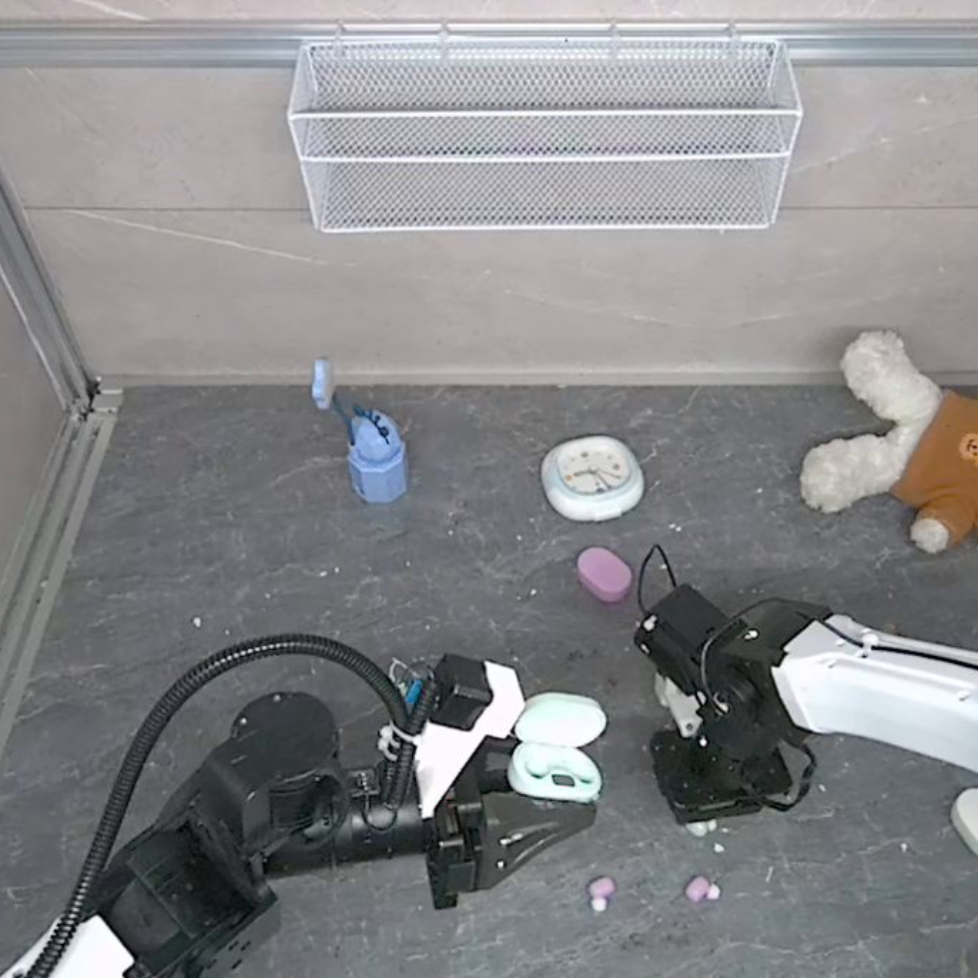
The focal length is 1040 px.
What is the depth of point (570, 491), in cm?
108.6
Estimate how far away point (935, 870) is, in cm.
87.4
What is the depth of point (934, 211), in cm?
108.9
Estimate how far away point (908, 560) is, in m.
1.075
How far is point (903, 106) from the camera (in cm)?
100.5
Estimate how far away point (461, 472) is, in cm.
115.1
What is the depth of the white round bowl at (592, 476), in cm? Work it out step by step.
Edge pixels: (539, 476), (645, 476)
Real size ≈ 11.1 cm
Apparent size = 645 − 539 = 106 px
Depth = focal length × real size ÷ apparent size = 1040 × 11.1 ÷ 106 = 108.9 cm
